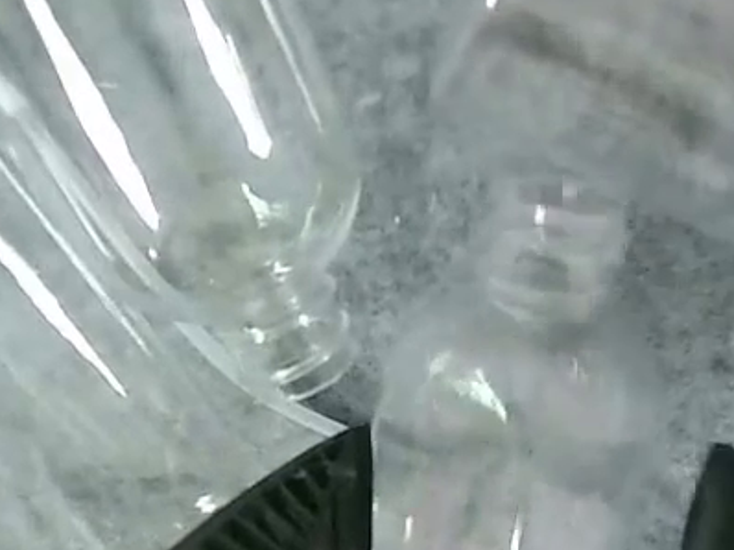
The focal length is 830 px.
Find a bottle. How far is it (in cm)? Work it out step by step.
Location: (141, 65)
Endpoints: (26, 180), (314, 57)
Apparent size = √((314 − 26)² + (180 − 57)²) = 313 px
True size ≈ 5.1 cm
Distance from the camera = focal length × true size ÷ apparent size = 830 × 5.1 ÷ 313 = 13.5 cm
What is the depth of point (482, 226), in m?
0.139
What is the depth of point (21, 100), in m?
0.131
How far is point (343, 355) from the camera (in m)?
0.148
